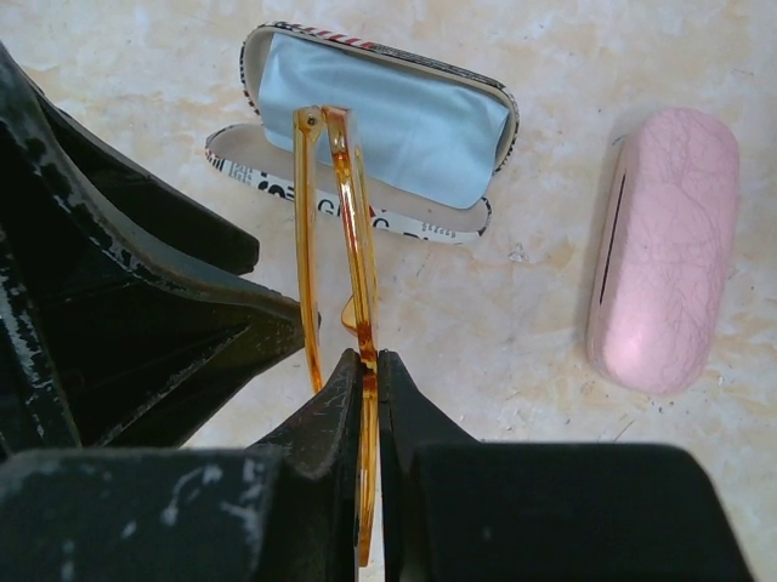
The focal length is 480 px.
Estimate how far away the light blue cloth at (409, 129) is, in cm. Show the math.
Real span ≈ 13.4 cm
Edges: (261, 81), (494, 158)
Span in the image = √((494 - 261)² + (158 - 81)²) = 245 px
Distance from the camera = focal length · real span / span in the image = 480 · 13.4 / 245 = 26.3 cm
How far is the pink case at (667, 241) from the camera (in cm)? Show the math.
Real span ≈ 15.6 cm
Edges: (639, 389), (693, 109)
Span in the image = √((693 - 639)² + (389 - 109)²) = 285 px
Distance from the camera = focal length · real span / span in the image = 480 · 15.6 / 285 = 26.3 cm
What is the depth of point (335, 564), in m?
0.06
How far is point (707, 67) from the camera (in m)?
0.29
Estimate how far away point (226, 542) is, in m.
0.03
